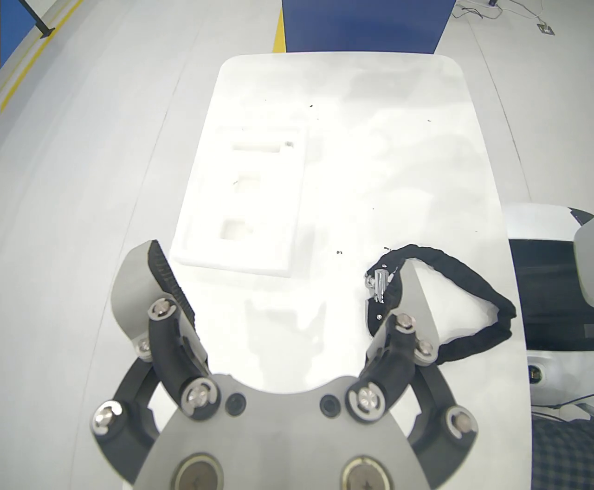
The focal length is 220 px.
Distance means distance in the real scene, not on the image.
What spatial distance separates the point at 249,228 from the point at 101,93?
6.572ft

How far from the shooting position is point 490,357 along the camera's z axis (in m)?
0.306

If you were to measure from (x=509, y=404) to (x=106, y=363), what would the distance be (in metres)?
1.343

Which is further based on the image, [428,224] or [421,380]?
[428,224]

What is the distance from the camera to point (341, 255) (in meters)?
0.378

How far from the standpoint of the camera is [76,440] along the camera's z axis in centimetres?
86.3

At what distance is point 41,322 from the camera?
1.033 m

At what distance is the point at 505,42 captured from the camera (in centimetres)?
134.0

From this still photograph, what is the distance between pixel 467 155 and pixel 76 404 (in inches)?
64.77

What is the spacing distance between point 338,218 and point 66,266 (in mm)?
1447

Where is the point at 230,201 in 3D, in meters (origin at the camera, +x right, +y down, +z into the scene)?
(-0.096, -0.086, 0.397)

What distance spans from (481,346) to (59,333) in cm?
157.9

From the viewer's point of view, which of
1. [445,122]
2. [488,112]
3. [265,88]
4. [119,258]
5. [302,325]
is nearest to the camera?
[302,325]

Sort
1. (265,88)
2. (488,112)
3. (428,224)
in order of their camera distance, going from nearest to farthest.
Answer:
(428,224) < (265,88) < (488,112)

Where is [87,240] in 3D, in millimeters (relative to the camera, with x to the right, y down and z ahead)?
(-1052, -48, 1144)

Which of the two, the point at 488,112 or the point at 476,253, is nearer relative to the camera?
the point at 476,253

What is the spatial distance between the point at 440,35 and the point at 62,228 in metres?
1.824

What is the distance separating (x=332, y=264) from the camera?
14.73 inches

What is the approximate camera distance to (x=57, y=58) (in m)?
1.747

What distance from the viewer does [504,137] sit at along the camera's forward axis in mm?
1126

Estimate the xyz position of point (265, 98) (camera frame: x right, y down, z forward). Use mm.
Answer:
(-43, -353, 511)

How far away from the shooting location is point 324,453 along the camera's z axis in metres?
0.050

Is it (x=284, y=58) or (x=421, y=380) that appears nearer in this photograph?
(x=421, y=380)
